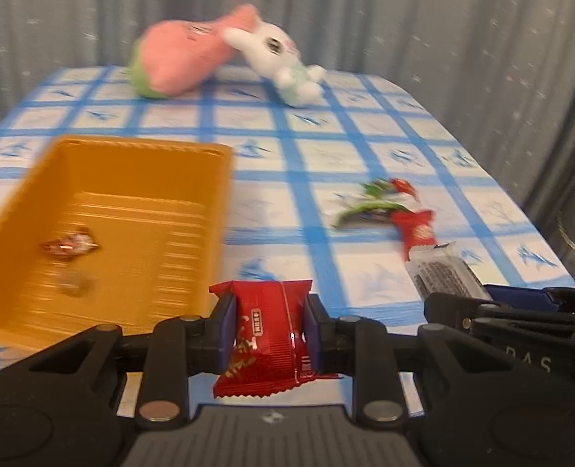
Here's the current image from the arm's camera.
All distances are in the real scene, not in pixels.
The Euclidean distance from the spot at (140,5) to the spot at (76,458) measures 0.910 metres.
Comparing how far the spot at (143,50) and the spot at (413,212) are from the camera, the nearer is the spot at (413,212).
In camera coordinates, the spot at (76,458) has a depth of 0.045 metres.
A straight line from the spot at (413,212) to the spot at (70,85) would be 0.676 metres long.
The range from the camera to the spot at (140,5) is 0.706 metres.
